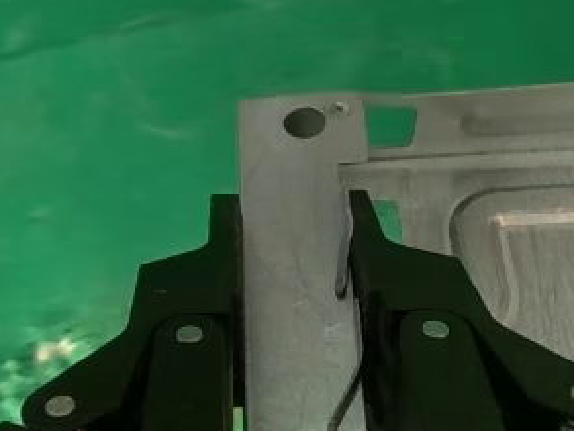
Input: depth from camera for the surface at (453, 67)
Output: ~25.6 centimeters
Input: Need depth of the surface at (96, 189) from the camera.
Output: ~26.9 centimeters
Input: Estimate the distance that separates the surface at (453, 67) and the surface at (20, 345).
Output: ~15.5 centimeters
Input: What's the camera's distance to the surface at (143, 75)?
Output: ~27.9 centimeters
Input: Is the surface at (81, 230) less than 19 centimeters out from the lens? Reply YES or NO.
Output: NO
